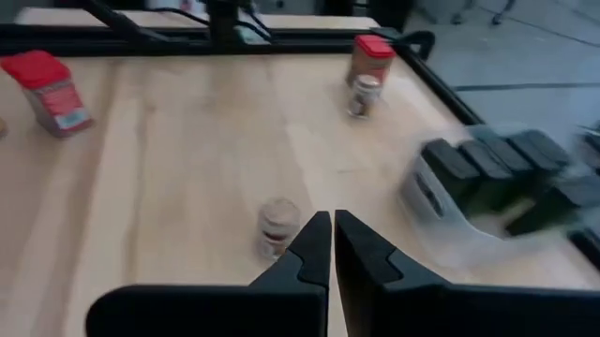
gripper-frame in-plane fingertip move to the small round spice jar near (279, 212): left 3 centimetres, down 8 centimetres
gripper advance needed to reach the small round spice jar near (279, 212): 15 centimetres
